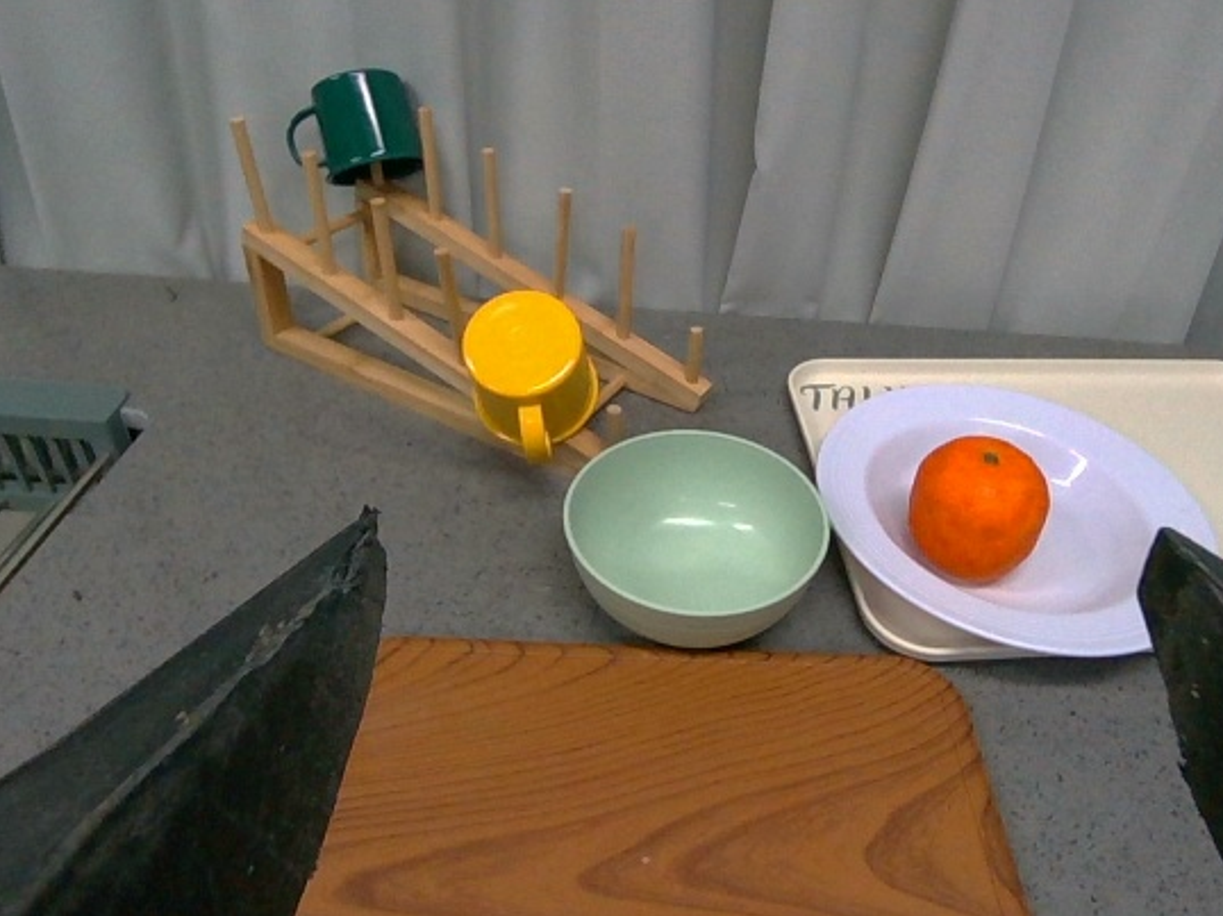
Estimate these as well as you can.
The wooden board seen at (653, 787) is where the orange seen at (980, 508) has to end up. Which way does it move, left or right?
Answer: left
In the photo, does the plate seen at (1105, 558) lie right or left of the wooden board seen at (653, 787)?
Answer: right
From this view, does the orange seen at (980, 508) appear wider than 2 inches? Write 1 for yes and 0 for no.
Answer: 1
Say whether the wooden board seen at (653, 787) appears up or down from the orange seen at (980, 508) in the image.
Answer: down
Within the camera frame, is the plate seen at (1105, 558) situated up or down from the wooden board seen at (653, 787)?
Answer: up
